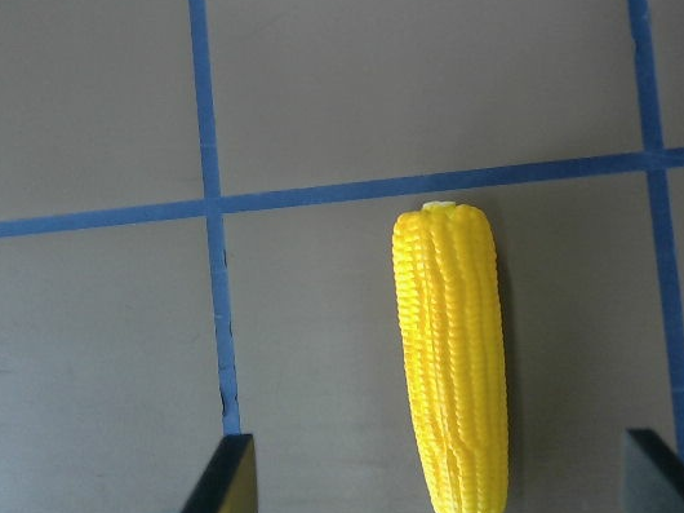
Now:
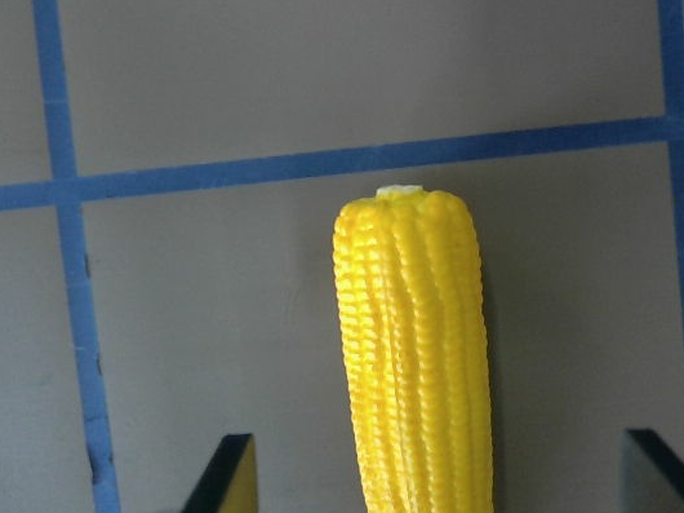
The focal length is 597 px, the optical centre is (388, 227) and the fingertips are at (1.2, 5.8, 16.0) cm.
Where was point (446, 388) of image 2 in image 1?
[467, 340]
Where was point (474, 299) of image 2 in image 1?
[489, 280]
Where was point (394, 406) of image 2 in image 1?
[432, 353]
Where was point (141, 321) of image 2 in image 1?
[260, 298]
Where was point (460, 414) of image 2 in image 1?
[478, 361]
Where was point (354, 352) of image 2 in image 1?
[405, 316]
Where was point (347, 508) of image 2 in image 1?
[403, 443]
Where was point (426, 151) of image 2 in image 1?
[462, 179]
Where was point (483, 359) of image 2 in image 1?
[497, 325]
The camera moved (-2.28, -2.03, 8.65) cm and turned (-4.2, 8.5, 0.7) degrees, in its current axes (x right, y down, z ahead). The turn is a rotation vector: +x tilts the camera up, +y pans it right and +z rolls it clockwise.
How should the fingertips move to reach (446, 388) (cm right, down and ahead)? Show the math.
In image 1: (467, 340)
Lens distortion: small
Without the rotation = (467, 340) rotated by (4.2, -8.5, -0.7) degrees = (379, 294)
Shift in y = 294 − 388 = -94 px
Pixels from centre = 294 − 227 = 67 px
Depth = (focal length × move down − pixels from centre × move ahead) ÷ shift = (597 × (-2.03) − 67 × 8.65) ÷ (-94) = (-1211.91 − 579.55) ÷ (-94) = -1791.46 ÷ (-94) = 19.1 cm
Right of the camera = (x − centre x) × depth ÷ focal length = (446 − 388) × 19.1 ÷ 597 = 1.9 cm
Down from the camera = (y − centre y) × depth ÷ focal length = (388 − 227) × 19.1 ÷ 597 = 5.2 cm
Offset = (right, down, depth) − fingertips = (1.9, 5.2, 19.1) − (1.2, 5.8, 16.0) = (0.7, -0.6, 3.1) cm
Between the fingers? no
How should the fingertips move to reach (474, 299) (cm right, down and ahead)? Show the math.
In image 1: (489, 280)
Lens distortion: small
Without the rotation = (489, 280) rotated by (4.2, -8.5, -0.7) degrees = (400, 235)
Shift in x = 400 − 474 = -74 px
Pixels from centre = 400 − 388 = 12 px
Depth = (focal length × move right − pixels from centre × move ahead) ÷ shift = (597 × (-2.28) − 12 × 8.65) ÷ (-74) = (-1361.16 − 103.8) ÷ (-74) = -1464.96 ÷ (-74) = 19.8 cm
Right of the camera = (x − centre x) × depth ÷ focal length = (474 − 388) × 19.8 ÷ 597 = 2.9 cm
Down from the camera = (y − centre y) × depth ÷ focal length = (299 − 227) × 19.8 ÷ 597 = 2.4 cm
Offset = (right, down, depth) − fingertips = (2.9, 2.4, 19.8) − (1.2, 5.8, 16.0) = (1.7, -3.4, 3.8) cm
Between the fingers? no
